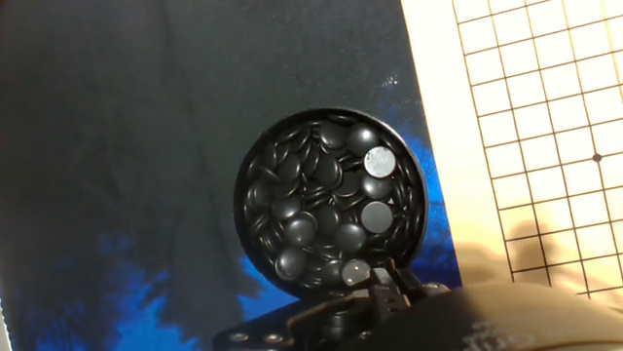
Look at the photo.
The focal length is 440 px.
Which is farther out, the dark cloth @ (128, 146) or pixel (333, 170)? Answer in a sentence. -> Seen from the camera, of the dark cloth @ (128, 146) and pixel (333, 170) the further one is the dark cloth @ (128, 146).
